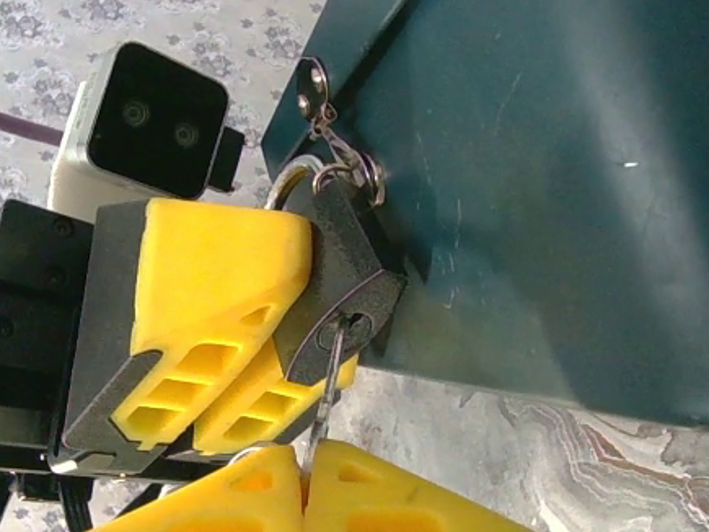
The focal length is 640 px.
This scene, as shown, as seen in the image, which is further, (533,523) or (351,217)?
(533,523)

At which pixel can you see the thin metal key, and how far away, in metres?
(331, 377), 0.123 metres

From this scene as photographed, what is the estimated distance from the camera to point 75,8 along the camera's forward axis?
2.093ft

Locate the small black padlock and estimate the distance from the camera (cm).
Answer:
[347,274], 11.6 cm

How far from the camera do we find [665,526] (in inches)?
7.69

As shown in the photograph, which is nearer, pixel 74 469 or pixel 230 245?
pixel 230 245

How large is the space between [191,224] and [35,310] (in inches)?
2.53

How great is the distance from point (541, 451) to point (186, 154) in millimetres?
170

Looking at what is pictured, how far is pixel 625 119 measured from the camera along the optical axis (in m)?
0.063

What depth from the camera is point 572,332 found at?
0.256ft

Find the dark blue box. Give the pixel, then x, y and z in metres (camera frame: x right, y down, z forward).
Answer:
(589, 92), at (0.023, -0.018, 0.065)

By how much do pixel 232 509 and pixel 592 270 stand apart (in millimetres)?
48

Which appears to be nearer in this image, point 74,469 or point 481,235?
point 481,235

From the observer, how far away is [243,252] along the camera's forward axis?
0.124m

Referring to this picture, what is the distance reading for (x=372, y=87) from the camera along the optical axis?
115 mm

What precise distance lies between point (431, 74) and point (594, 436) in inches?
6.99

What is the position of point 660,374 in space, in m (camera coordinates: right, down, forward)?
(0.030, 0.011, 0.066)

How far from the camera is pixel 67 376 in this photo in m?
0.157

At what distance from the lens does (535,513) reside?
239mm

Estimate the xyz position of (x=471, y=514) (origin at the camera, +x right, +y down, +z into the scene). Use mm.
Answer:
(13, 28, 73)
